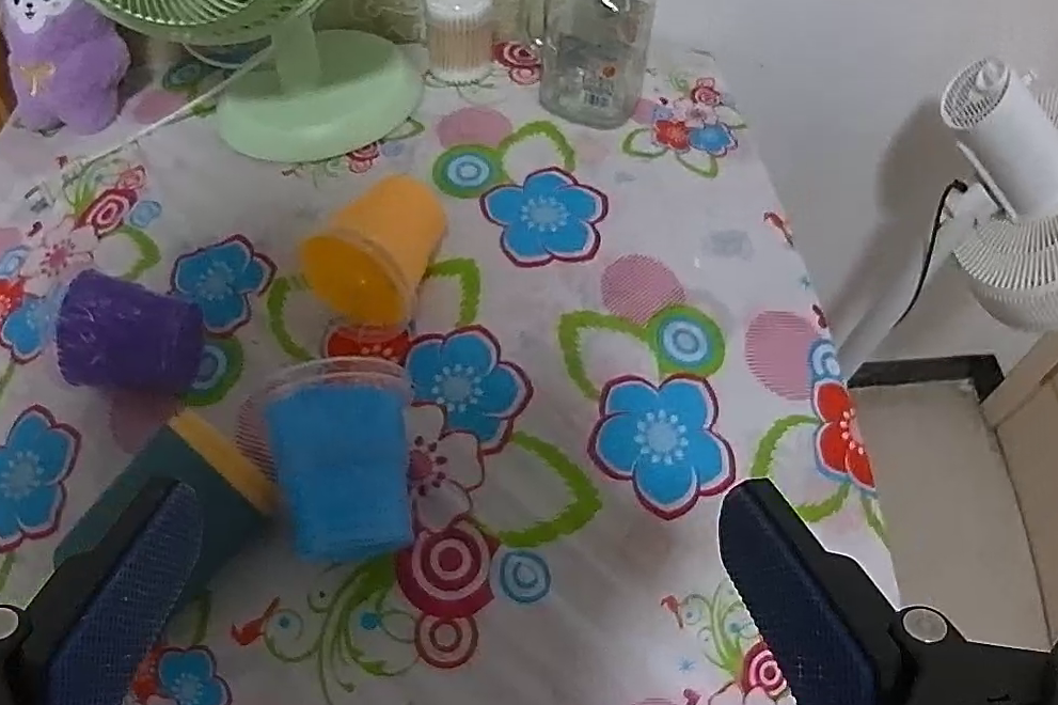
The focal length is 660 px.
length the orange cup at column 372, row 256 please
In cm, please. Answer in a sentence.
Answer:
Along its longest axis, the orange cup at column 372, row 256 measures 9.1 centimeters.
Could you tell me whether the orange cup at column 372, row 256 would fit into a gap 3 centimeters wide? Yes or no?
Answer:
No.
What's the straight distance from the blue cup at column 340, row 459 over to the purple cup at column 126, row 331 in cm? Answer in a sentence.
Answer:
The direct distance between the blue cup at column 340, row 459 and the purple cup at column 126, row 331 works out to 14.5 centimeters.
